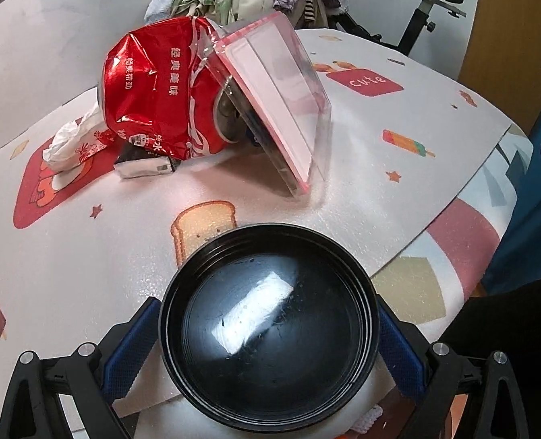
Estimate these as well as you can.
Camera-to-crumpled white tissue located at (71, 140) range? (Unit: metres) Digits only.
0.143
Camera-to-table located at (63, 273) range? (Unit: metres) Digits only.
0.122
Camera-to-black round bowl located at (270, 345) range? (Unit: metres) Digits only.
0.096
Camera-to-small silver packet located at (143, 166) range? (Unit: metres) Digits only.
0.164
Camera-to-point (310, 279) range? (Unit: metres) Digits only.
0.111
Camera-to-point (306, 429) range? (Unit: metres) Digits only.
0.084
